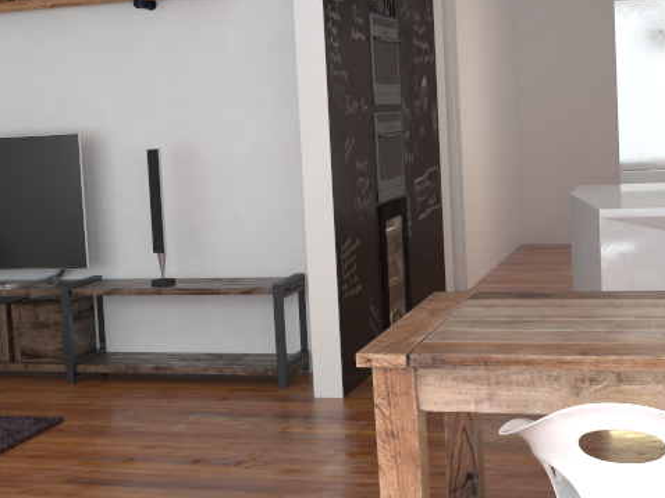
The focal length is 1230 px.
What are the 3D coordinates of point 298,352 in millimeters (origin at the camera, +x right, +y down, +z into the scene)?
(-173, 520, 6226)

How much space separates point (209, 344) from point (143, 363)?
1.26 ft

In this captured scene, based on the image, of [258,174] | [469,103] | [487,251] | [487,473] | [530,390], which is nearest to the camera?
[530,390]

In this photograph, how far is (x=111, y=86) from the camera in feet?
21.1

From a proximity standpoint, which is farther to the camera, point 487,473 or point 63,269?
point 63,269

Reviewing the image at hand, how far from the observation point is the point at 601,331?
3057mm

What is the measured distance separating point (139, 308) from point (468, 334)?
12.1 ft

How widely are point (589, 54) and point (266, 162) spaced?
5732 mm

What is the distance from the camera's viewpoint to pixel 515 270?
32.0 ft

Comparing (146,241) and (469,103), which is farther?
(469,103)

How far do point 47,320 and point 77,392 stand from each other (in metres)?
0.50

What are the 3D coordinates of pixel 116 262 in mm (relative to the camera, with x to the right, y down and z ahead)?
(-1153, 70, 6532)

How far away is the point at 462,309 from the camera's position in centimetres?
349

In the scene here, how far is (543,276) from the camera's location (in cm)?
935

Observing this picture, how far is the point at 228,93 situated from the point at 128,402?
1636 millimetres

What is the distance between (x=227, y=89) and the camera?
246 inches

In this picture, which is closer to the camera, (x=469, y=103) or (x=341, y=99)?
(x=341, y=99)

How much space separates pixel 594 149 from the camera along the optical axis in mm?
11235

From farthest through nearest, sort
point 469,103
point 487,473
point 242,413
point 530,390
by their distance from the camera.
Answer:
point 469,103 → point 242,413 → point 487,473 → point 530,390

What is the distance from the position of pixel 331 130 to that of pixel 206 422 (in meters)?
1.41

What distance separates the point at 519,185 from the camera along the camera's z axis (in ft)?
37.6

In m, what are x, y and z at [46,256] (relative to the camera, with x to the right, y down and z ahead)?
(-1.50, 0.04, 6.43)

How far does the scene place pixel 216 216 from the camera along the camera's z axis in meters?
6.34
